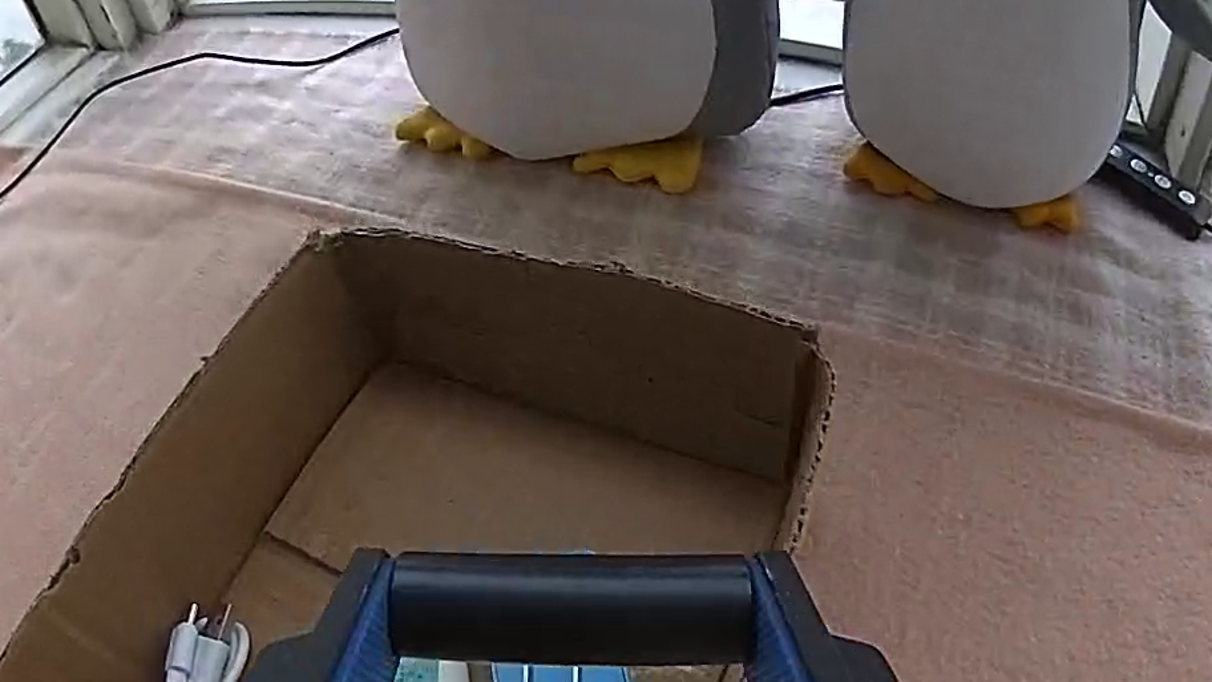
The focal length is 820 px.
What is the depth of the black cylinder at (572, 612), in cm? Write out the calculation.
Real span ≈ 1.6 cm
Edge pixels: (572, 554), (572, 663)
Apparent span = 663 − 554 = 109 px
Distance = focal length × real span / apparent span = 820 × 1.6 / 109 = 12.0 cm
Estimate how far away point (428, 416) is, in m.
0.278
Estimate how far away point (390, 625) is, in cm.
11.3
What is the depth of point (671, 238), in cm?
32.9
